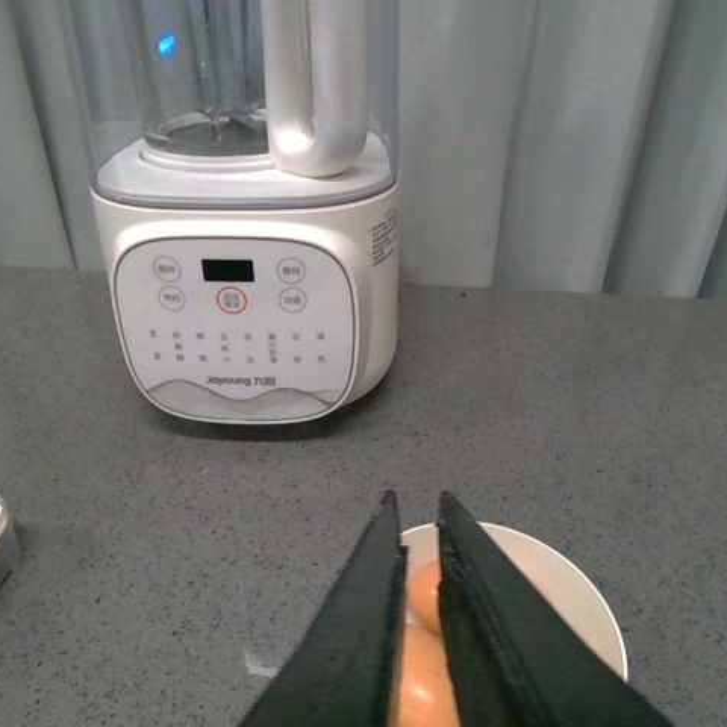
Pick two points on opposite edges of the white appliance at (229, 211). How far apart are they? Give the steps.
Physical size ≈ 18.2 cm
Edge pixels: (96, 212), (395, 210)
Size in pixels = √((395 - 96)² + (212 - 210)²) = 299 px
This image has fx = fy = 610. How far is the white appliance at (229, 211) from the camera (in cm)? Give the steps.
Depth = focal length · physical size / size in pixels = 610 · 18.2 / 299 = 37.1 cm
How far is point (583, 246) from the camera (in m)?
0.62
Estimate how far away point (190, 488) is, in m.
0.39
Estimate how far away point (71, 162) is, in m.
0.61
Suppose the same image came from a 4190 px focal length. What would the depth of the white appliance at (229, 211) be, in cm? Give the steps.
Depth = focal length · physical size / size in pixels = 4190 · 18.2 / 299 = 255.0 cm
